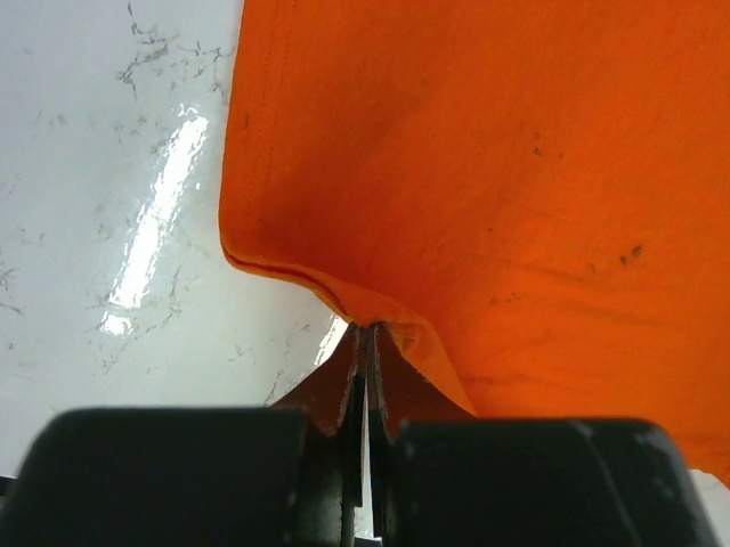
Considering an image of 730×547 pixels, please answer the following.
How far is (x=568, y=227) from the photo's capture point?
0.247 meters

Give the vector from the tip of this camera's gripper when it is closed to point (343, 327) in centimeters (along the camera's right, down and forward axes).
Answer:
(-1.3, 0.8, 8.3)

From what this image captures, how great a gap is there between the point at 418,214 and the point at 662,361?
205mm

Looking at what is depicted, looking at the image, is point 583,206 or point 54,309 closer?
point 54,309

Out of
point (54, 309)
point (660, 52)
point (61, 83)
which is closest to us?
point (61, 83)

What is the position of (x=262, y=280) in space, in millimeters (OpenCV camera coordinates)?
(-52, 3, 215)

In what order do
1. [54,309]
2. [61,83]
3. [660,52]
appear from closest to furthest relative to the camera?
1. [61,83]
2. [54,309]
3. [660,52]

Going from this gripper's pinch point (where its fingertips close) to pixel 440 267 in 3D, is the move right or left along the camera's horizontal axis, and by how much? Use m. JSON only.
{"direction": "right", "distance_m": 0.038}

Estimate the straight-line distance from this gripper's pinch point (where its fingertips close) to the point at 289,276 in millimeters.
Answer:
72

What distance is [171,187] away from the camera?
19.3 centimetres

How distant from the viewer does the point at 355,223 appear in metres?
0.219

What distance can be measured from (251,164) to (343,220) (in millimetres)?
50

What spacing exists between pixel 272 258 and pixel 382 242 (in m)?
0.055

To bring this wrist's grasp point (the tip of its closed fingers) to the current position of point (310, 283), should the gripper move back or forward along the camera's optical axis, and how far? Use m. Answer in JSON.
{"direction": "forward", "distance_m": 0.058}

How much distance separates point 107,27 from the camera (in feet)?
0.562

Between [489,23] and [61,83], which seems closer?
[61,83]

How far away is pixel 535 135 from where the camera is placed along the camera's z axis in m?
0.227

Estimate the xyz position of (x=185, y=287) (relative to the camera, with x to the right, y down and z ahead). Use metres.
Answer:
(-0.086, 0.006, 0.207)

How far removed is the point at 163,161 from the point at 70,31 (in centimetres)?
5.6

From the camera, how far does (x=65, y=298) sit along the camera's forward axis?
19.5 centimetres

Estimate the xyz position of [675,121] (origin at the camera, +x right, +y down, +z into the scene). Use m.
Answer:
(0.167, -0.085, 0.243)

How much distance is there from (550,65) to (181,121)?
0.573ft

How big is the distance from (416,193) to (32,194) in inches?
6.56

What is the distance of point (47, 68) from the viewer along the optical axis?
17.0cm

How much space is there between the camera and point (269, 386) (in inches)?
9.11

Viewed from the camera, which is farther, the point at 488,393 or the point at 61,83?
the point at 488,393

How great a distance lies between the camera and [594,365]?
0.922 feet
